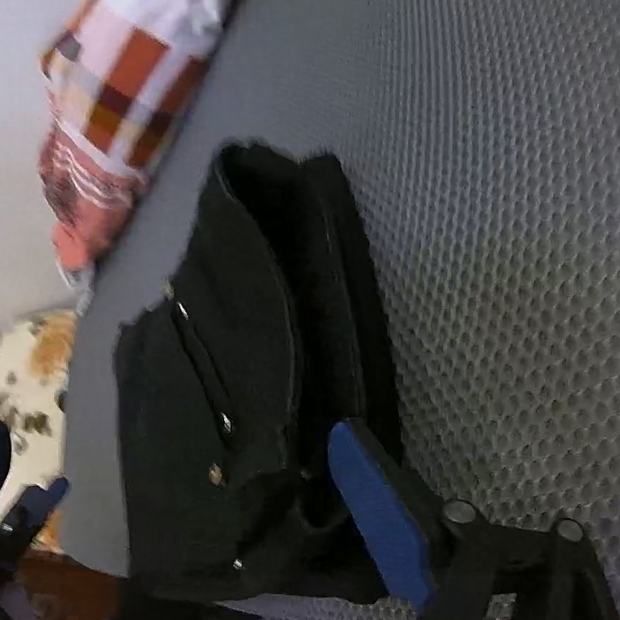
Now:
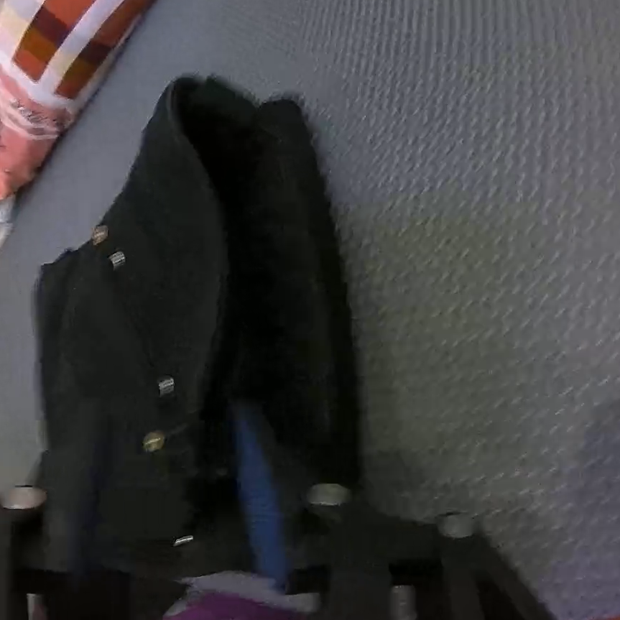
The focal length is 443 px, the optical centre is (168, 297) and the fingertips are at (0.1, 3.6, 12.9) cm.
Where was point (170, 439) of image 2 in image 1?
[235, 472]
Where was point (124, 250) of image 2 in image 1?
[192, 301]
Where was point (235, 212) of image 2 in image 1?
[287, 262]
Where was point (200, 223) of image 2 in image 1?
[252, 271]
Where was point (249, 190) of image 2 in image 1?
[298, 241]
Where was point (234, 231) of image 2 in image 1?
[284, 277]
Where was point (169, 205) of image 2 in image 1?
[226, 259]
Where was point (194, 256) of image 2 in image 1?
[249, 300]
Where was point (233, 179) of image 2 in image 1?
[283, 233]
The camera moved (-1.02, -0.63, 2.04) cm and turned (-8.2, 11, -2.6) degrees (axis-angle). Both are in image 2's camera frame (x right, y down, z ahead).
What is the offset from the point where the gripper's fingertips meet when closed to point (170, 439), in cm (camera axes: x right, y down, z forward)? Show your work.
Same point in image 1: (235, 472)
Lens distortion: too large to triangulate
Depth ≈ 16.5 cm
Right of the camera ≈ 0.0 cm
Down from the camera ≈ 5.5 cm
From the fingertips = (right, down, depth) - fingertips = (0.0, 5.5, 16.5) - (0.1, 3.6, 12.9) = (-0.1, 1.9, 3.6) cm
Is that point where the fingertips would close? no
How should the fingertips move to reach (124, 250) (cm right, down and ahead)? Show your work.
Same point in image 1: (192, 301)
Lens distortion: small
With the camera's turn undone = (192, 301) rotated by (8.2, -11, 2.6) degrees = (108, 236)
Disparity in x = 108 - 124 = -16 px
Pixels from centre = 108 - 168 = -60 px
Depth = (focal length × move right - pixels from centre × move ahead) / disparity = (443 × (-1.02) - (-60) × 2.04) / (-16) = (-451.86 - (-122.4)) / (-16) = -329.46 / (-16) = 20.6 cm
Right of the camera = (x - centre x) × depth / focal length = (124 - 168) × 20.6 / 443 = -2.0 cm
Down from the camera = (y - centre y) × depth / focal length = (250 - 297) × 20.6 / 443 = -2.2 cm
From the fingertips = (right, down, depth) - fingertips = (-2.0, -2.2, 20.6) - (0.1, 3.6, 12.9) = (-2.1, -5.8, 7.7) cm
Is that point where the fingertips would close? no
